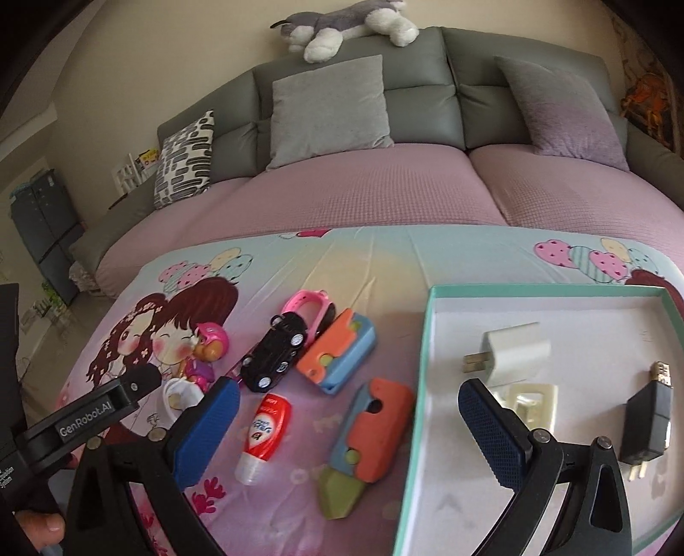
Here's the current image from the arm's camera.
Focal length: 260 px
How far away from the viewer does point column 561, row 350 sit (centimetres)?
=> About 15.7 cm.
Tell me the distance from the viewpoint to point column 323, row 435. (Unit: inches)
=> About 6.8 in.
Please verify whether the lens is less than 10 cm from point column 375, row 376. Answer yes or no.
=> No.
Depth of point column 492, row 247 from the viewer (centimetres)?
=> About 26.5 cm.
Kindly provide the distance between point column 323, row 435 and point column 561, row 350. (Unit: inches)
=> About 7.8 in.
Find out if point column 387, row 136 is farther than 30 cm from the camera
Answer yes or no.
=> Yes.
